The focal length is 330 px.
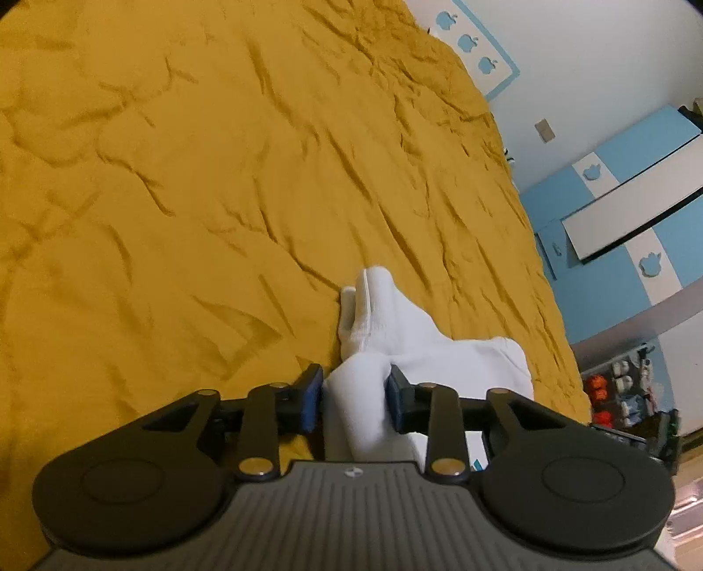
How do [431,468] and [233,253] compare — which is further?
[233,253]

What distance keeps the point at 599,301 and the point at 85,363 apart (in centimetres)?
188.8

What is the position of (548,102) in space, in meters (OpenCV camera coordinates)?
(1.209, -1.178, 1.522)

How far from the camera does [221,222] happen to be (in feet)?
0.530

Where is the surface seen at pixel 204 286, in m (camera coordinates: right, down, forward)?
(-0.066, -0.002, 0.134)

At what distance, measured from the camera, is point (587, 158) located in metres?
1.713

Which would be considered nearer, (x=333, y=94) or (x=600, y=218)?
(x=333, y=94)

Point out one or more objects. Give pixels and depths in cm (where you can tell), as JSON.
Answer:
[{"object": "small white garment", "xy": [396, 334]}, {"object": "wrinkled mustard-yellow bedspread", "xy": [198, 176], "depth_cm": 16.3}]

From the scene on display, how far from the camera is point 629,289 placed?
4.073 ft

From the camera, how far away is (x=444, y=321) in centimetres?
28.4

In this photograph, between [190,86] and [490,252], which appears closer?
[190,86]

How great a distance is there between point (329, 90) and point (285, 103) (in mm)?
137

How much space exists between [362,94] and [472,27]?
4.728 ft

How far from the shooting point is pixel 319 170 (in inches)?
10.00

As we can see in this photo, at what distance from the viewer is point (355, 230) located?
0.249 meters

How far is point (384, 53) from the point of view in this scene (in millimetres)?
852

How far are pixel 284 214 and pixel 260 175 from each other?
0.034 meters

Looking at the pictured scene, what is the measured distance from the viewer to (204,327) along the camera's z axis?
12.5 cm
